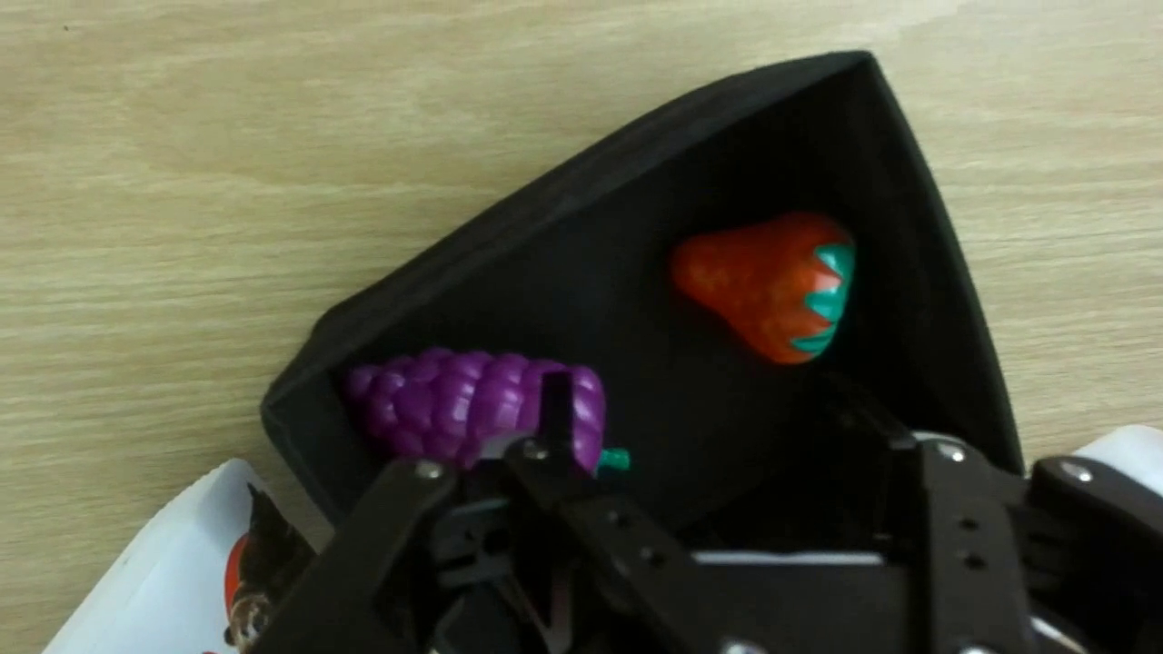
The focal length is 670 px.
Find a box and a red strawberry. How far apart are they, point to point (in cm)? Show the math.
Box: pixel (591, 183), depth ~ 15.4 cm
Red strawberry: pixel (754, 282), depth ~ 18.7 cm
Difference across the image ~ 5.1 cm
Depth difference = 18.7 - 15.4 = 3.3 cm
Distance = sqrt(difference across the image**2 + depth difference**2) = sqrt(5.1**2 + 3.3**2) = 6.1 cm
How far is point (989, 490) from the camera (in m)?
0.109
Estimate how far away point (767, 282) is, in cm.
18.5
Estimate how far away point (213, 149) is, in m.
0.191
